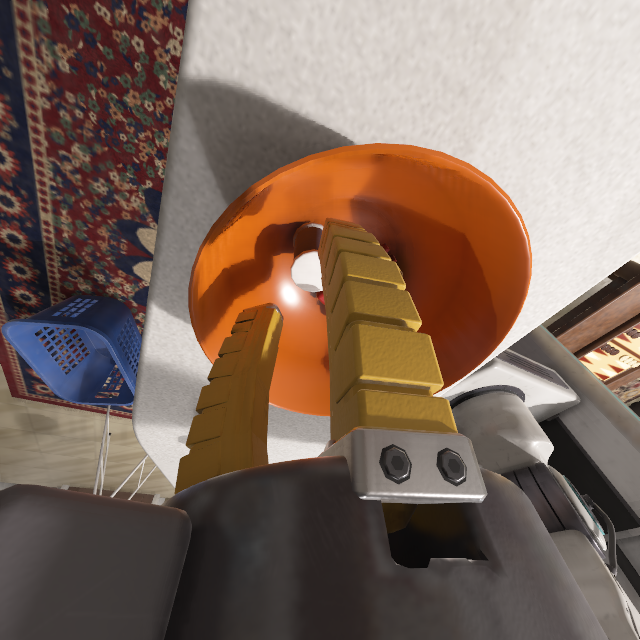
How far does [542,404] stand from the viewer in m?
0.49

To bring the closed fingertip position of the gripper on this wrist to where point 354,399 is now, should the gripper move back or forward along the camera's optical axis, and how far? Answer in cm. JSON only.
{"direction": "back", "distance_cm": 9.7}

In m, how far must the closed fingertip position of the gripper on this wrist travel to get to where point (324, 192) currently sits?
0.08

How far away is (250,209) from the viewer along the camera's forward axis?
151 millimetres

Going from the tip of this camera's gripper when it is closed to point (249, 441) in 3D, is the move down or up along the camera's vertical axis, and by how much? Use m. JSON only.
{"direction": "down", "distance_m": 0.049}

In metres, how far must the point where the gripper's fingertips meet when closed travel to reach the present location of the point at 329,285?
0.06

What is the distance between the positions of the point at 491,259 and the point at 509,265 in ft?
0.05

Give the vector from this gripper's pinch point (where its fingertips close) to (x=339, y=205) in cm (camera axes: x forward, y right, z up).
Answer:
(4.6, 1.4, 7.4)

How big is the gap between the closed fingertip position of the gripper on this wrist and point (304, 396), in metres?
0.10

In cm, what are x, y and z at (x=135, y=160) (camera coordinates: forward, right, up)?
(90.5, -64.4, 55.7)

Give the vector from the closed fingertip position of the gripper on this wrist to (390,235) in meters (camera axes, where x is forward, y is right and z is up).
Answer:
(0.063, 0.055, 0.057)

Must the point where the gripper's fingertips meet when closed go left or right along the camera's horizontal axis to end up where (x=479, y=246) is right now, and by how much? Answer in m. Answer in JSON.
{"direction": "right", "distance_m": 0.095}

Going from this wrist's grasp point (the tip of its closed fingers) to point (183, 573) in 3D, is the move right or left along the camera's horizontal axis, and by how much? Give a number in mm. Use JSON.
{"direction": "left", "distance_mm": 18}

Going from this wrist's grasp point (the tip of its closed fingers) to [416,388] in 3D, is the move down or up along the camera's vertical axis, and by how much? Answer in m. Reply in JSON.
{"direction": "down", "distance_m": 0.022}

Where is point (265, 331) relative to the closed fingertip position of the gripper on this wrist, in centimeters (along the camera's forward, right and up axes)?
(-1.5, -2.7, -1.5)

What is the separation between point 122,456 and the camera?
2383 mm

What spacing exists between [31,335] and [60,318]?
20.6 cm

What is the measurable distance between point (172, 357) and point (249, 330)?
0.678ft

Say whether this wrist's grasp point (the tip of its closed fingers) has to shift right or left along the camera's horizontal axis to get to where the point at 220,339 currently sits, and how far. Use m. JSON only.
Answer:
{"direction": "left", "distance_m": 0.065}

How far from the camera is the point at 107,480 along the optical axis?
2727 millimetres
